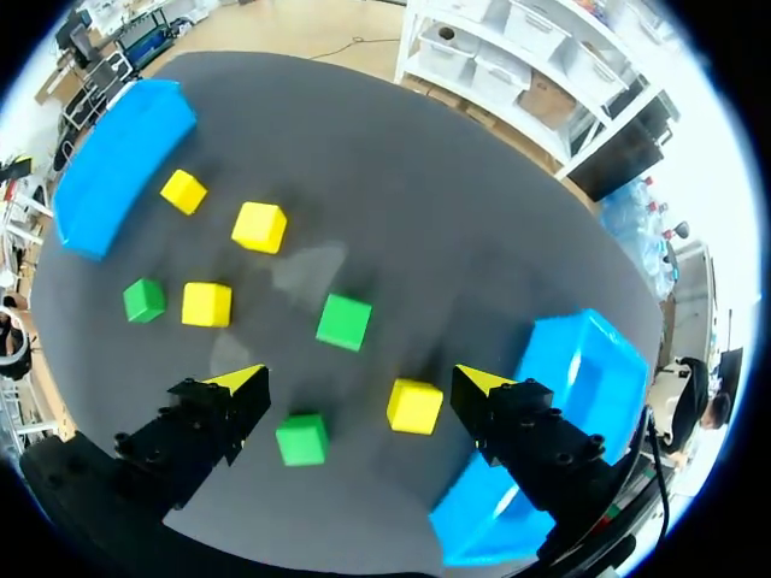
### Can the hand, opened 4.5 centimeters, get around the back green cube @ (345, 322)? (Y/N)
Y.

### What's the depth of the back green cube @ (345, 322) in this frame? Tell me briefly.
That's 16.1 centimeters.

